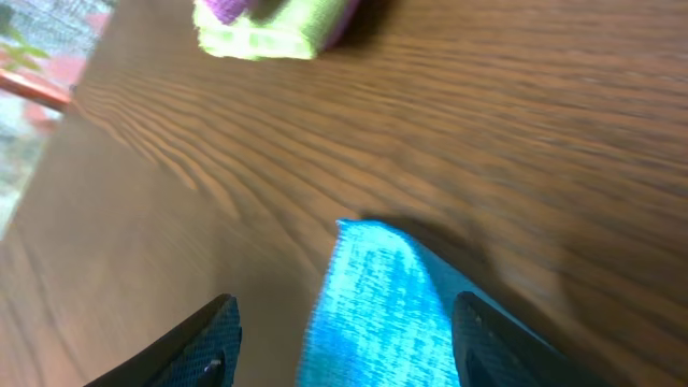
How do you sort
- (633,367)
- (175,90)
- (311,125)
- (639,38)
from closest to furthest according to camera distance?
1. (633,367)
2. (639,38)
3. (311,125)
4. (175,90)

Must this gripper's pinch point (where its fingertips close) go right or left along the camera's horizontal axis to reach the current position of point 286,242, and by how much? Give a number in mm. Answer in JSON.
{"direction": "left", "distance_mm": 31}

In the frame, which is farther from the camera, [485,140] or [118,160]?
[118,160]

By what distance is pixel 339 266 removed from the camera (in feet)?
0.510

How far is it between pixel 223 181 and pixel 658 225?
238mm

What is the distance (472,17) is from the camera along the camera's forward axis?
0.571 feet

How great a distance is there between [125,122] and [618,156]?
1.454ft

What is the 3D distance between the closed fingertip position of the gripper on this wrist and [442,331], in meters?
0.048

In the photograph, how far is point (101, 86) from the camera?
0.478 meters

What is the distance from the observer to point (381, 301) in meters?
0.139

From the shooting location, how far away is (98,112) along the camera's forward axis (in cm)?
45.6

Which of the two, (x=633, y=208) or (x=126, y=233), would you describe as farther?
(x=126, y=233)

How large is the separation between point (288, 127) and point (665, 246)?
0.192 metres

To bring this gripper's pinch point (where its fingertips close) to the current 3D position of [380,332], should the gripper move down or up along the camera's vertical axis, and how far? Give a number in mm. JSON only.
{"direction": "down", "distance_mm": 20}

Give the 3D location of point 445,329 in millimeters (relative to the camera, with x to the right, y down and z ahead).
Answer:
(37, 49, 123)

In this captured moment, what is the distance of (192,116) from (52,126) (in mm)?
660

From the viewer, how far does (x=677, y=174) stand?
0.114 metres

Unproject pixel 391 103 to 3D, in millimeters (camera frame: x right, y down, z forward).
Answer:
(27, -47, 188)

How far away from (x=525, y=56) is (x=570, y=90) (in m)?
0.026

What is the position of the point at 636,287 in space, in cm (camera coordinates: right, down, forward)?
(9.6, 3.1, 11.1)

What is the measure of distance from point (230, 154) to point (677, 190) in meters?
0.243

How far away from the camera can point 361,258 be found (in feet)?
0.492

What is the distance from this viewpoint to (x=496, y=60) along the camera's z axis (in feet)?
0.526

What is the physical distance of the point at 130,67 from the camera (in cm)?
43.5

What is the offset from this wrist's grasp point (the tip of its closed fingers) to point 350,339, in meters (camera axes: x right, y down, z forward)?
(0.004, 0.025, 0.047)

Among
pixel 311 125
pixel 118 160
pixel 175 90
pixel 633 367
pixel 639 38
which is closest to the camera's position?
pixel 633 367

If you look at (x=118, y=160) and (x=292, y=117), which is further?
(x=118, y=160)
